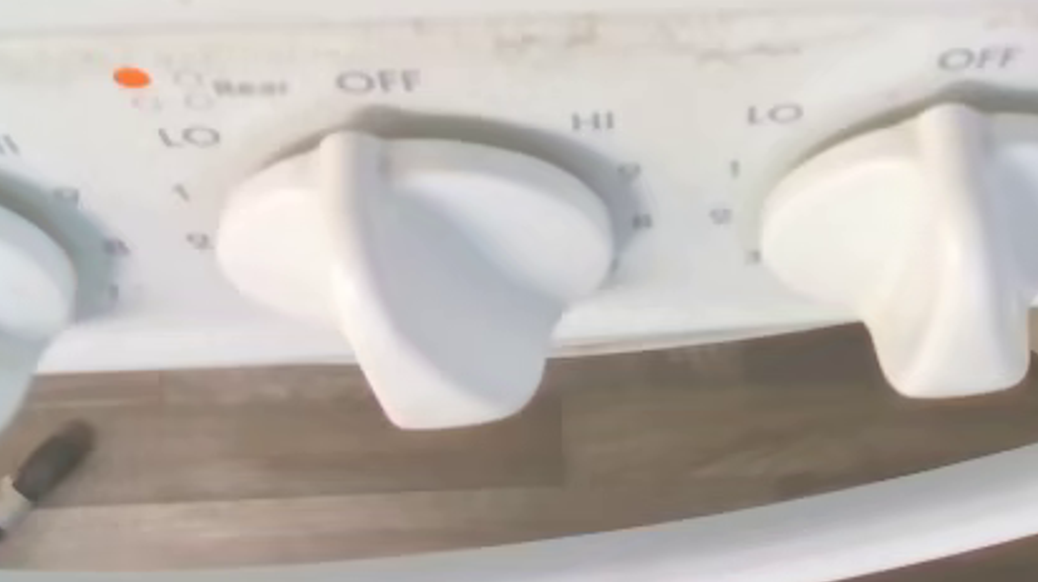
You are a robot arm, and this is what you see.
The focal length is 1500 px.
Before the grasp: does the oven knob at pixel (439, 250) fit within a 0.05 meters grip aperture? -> Yep.
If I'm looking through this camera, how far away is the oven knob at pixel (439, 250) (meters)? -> 0.182 meters.
